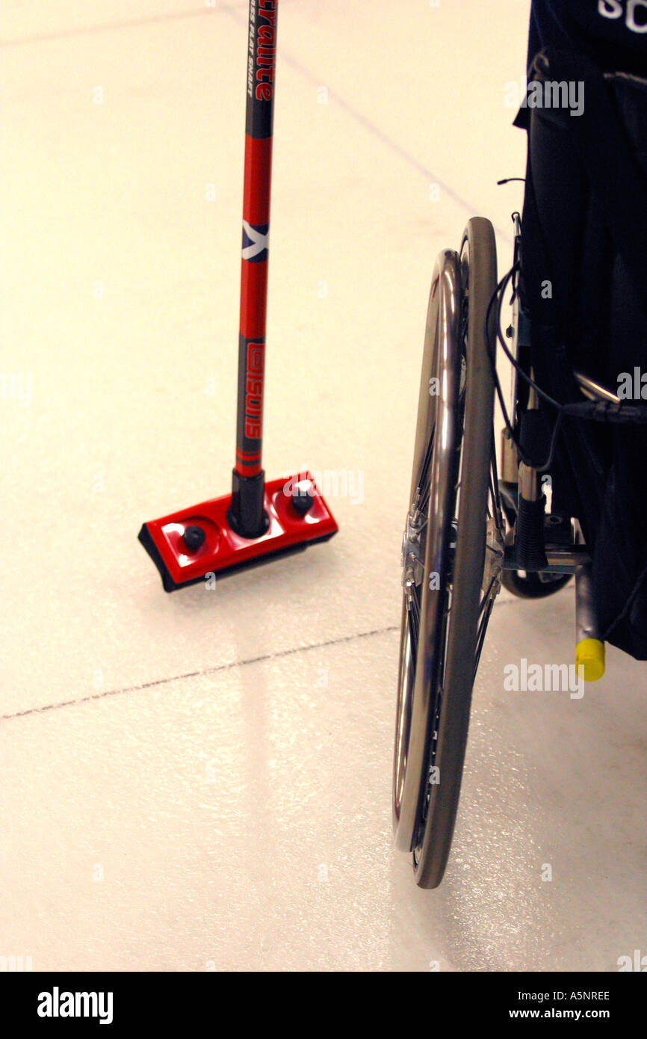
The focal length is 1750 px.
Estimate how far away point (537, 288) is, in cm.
157.2
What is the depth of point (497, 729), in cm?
196.7
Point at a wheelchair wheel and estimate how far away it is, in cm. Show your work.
Position in the image: (444, 556)
Opposite edges: (423, 883), (471, 223)
Size in pixels = sqrt((471 - 423)^2 + (883 - 223)^2) = 662 px
Real size ≈ 59.0 cm
Depth = focal length * real size / size in pixels = 1750 * 59.0 / 662 = 156.0 cm
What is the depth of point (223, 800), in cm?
188.0
